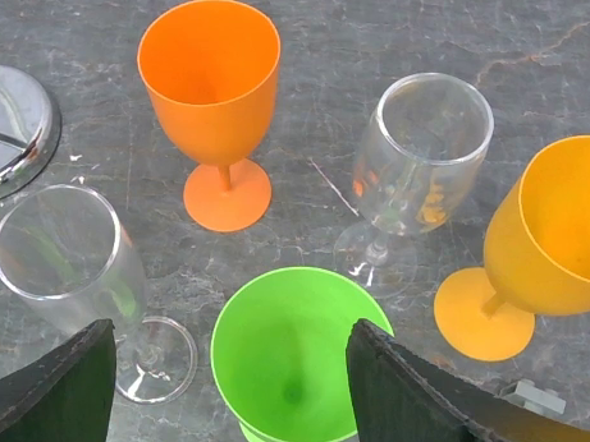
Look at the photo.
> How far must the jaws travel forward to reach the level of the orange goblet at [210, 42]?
25.7 centimetres along the approach axis.
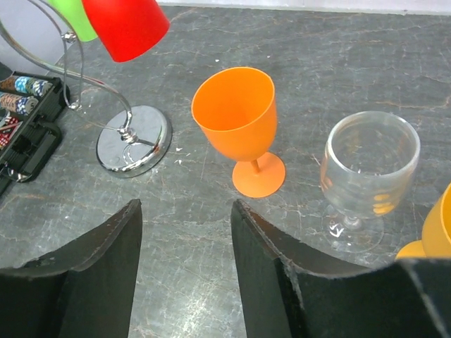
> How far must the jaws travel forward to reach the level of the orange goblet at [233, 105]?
19.7 centimetres along the approach axis.
